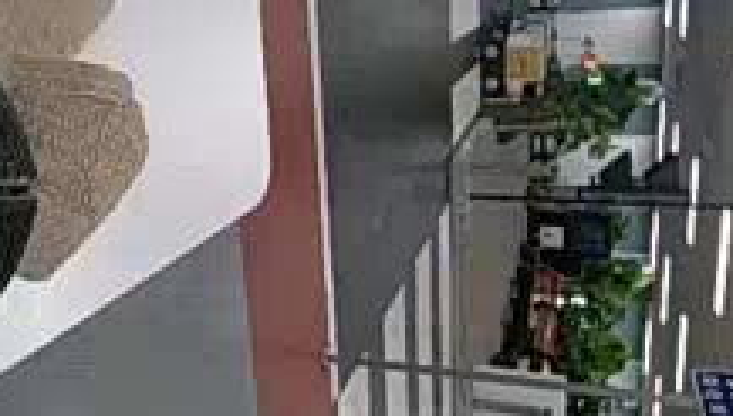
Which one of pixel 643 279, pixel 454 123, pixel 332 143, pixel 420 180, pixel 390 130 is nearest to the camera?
pixel 332 143

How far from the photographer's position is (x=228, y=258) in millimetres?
2395

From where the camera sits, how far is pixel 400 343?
16.565ft

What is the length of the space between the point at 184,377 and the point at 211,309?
0.25 metres

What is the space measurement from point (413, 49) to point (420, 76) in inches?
12.94

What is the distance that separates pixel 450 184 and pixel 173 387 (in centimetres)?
504.0

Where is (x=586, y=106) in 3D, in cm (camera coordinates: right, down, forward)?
(255.3, -120.1, 894.8)

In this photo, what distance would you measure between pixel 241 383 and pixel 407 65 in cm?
302.2

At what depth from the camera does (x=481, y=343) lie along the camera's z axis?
898.8 cm

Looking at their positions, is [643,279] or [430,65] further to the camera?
[643,279]

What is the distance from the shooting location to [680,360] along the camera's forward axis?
1126.8 centimetres

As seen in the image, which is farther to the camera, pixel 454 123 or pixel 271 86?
pixel 454 123

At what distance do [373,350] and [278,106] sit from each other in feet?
6.59

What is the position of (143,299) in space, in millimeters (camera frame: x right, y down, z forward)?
(-592, 242, 1900)

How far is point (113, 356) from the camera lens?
1.77 metres

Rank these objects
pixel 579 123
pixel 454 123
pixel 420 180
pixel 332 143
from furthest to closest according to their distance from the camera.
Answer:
pixel 579 123
pixel 454 123
pixel 420 180
pixel 332 143

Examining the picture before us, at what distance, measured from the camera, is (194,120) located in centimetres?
51.3

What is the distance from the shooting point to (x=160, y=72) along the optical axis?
0.47m

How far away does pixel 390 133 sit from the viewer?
180.31 inches

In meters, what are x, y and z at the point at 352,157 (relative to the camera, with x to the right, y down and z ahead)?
(-0.079, -0.264, 3.822)

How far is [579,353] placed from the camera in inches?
428.90

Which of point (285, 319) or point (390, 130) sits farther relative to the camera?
point (390, 130)

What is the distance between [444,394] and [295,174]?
13.840 ft
